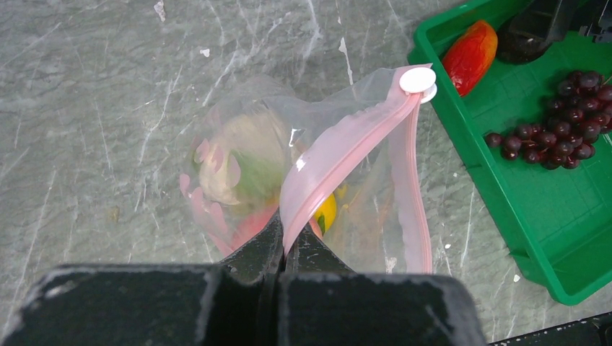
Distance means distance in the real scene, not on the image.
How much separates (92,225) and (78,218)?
0.061 feet

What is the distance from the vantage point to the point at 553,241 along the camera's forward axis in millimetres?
423

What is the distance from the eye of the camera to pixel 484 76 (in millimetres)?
428

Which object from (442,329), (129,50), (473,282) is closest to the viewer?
(442,329)

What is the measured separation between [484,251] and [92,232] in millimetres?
488

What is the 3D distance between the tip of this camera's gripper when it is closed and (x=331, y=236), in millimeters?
249

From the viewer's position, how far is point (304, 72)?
1.322 ft

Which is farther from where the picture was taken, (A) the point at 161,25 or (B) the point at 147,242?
(A) the point at 161,25

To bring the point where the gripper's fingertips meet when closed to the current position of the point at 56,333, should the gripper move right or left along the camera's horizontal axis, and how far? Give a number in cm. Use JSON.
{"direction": "left", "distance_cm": 1.8}

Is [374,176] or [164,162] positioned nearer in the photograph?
[164,162]

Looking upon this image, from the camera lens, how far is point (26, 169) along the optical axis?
355mm

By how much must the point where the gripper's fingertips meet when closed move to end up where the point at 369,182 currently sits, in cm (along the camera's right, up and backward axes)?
(8.8, 0.8, -25.1)

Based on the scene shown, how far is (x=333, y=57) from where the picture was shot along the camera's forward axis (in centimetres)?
40.9

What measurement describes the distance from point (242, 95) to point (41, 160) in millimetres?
245

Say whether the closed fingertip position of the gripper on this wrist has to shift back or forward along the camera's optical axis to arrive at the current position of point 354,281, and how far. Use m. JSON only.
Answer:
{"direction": "back", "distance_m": 0.116}

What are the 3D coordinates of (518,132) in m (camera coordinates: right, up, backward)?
(0.273, 0.054, -0.394)

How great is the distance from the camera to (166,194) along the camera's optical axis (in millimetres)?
370

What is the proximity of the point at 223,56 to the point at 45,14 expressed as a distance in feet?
0.708

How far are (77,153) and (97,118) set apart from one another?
0.047 metres

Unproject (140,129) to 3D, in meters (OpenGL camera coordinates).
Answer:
(-0.199, 0.055, -0.373)

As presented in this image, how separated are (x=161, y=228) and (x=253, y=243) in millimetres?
313

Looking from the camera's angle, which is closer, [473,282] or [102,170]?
[102,170]

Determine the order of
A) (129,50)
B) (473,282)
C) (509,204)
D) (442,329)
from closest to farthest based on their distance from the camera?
(442,329)
(509,204)
(129,50)
(473,282)

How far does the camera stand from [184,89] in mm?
383

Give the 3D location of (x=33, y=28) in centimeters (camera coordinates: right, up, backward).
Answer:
(-32.5, 17.6, -36.9)

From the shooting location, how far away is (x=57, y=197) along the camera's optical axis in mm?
356

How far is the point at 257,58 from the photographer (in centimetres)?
39.7
